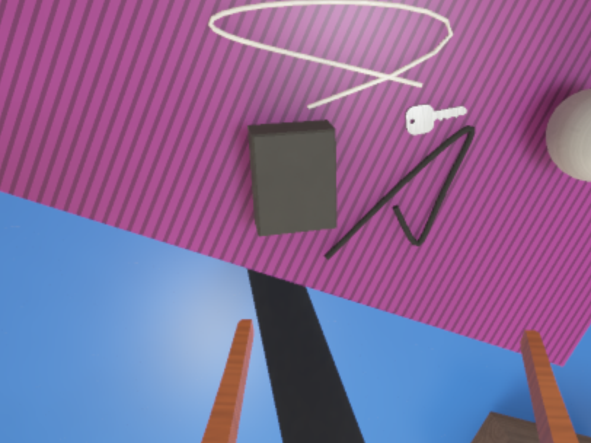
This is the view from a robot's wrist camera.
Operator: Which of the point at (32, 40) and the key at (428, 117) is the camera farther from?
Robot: The key at (428, 117)
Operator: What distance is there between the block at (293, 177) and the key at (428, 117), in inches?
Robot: About 4 inches
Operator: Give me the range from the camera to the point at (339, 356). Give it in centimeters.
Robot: About 130 centimeters
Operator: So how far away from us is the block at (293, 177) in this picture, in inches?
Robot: About 15 inches
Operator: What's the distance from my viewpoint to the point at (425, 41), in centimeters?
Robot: About 39 centimeters
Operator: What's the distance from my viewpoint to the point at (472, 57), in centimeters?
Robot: About 40 centimeters
